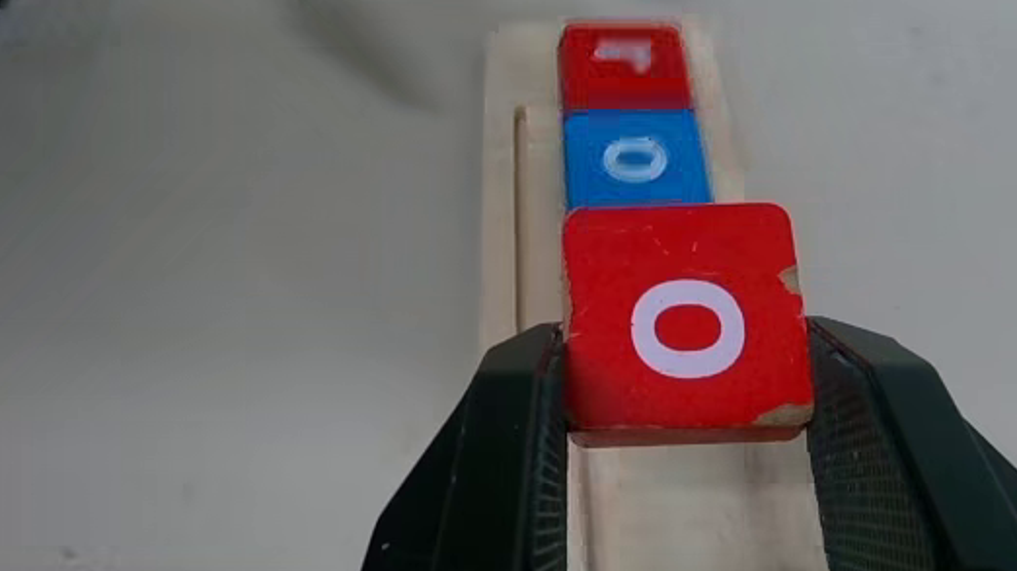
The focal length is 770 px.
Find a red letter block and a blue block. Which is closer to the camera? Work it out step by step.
Red letter block: pixel (686, 324), depth ≈ 9.4 cm
Blue block: pixel (626, 158), depth ≈ 17.4 cm
Compare the depths: 9.4 < 17.4
Closer: red letter block
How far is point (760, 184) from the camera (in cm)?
18.4
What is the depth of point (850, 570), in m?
0.081
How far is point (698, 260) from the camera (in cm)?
9.8
